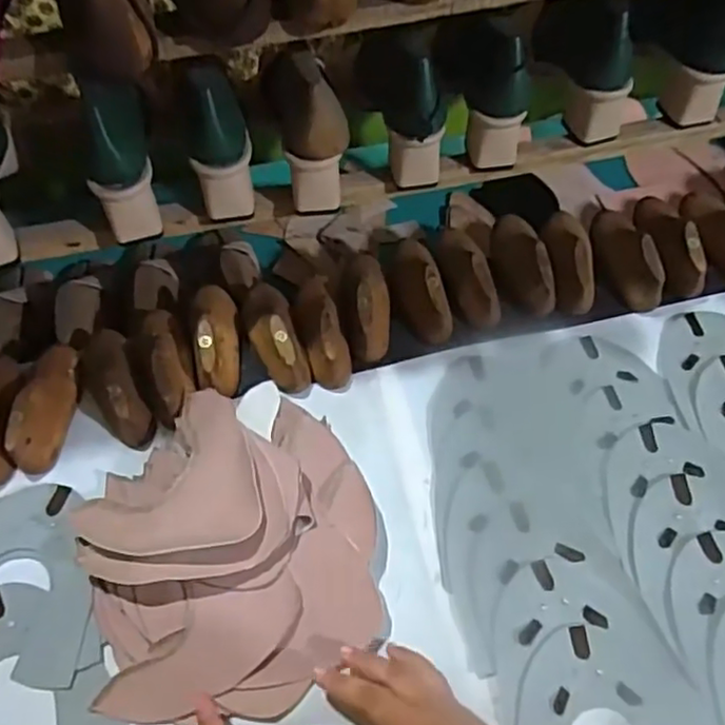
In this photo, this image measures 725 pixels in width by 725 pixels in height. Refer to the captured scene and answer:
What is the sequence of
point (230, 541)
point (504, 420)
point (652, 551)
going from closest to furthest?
point (230, 541), point (652, 551), point (504, 420)

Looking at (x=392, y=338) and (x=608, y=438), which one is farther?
(x=392, y=338)

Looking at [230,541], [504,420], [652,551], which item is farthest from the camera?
[504,420]

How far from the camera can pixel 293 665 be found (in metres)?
0.53

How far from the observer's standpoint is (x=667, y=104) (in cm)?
73.4

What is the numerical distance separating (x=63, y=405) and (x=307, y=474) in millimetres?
259

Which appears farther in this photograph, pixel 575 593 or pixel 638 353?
pixel 638 353

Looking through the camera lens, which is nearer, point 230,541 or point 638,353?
point 230,541

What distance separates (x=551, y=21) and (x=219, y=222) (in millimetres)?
404

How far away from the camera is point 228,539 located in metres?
0.53

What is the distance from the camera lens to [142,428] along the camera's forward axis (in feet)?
2.12

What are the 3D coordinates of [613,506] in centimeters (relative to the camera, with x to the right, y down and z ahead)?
(22.7, 13.0, 60.7)

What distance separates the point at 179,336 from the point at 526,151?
0.41 meters

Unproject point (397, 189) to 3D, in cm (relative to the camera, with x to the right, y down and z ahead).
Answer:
(3.6, -17.7, 68.5)

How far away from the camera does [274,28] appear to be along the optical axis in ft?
1.67

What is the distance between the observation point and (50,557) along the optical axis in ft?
1.97

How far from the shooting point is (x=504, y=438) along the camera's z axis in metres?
0.65

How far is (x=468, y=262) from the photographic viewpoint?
698mm

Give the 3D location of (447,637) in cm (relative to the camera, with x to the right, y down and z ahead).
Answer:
(7.0, 22.8, 55.9)

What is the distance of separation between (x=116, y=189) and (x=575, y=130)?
1.544 ft

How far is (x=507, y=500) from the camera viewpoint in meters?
0.62

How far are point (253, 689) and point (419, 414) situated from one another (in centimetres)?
28.6

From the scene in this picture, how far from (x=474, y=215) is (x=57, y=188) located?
1.980 feet
